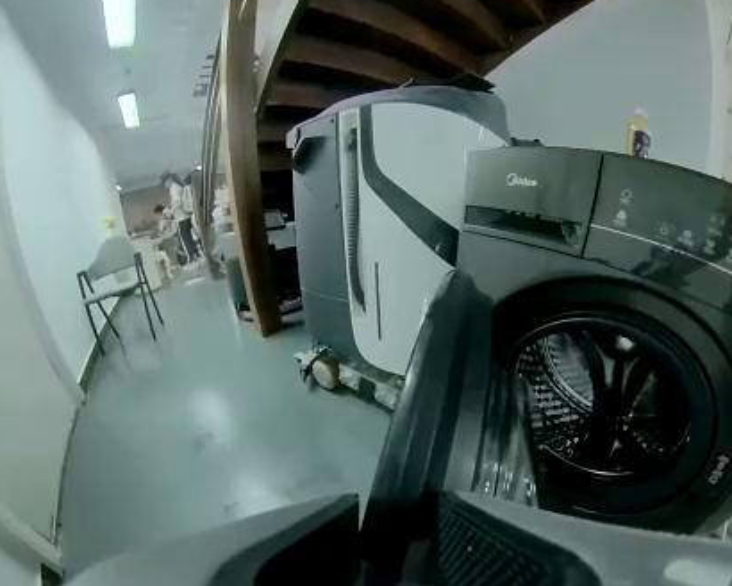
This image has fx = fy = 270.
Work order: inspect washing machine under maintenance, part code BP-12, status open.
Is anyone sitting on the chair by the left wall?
No, it is empty
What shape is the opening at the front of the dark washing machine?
Round
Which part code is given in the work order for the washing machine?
BP-12
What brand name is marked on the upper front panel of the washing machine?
Midea
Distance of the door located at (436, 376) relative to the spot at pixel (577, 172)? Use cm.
33.2cm
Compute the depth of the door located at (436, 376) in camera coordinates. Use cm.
10.3cm
